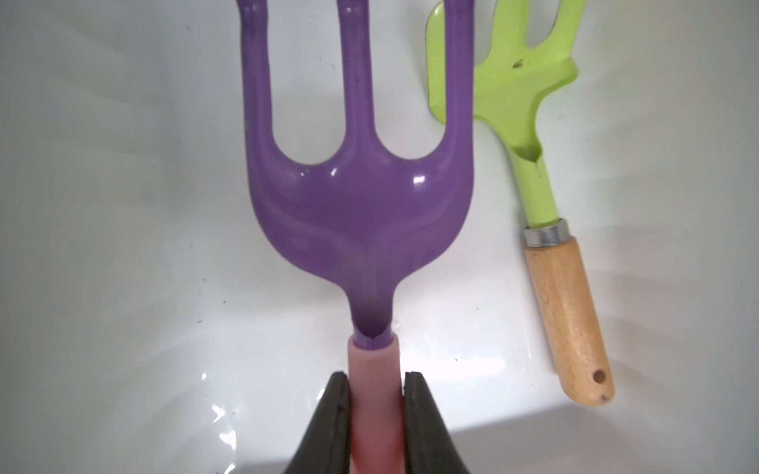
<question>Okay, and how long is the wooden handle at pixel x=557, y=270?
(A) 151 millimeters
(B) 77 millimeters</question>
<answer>(B) 77 millimeters</answer>
